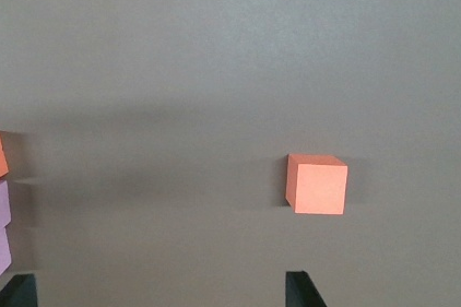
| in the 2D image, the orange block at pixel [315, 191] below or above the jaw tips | above |
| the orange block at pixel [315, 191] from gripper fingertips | 38 cm |
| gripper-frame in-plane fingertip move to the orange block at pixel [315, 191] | right by 17 cm, then down by 6 cm |
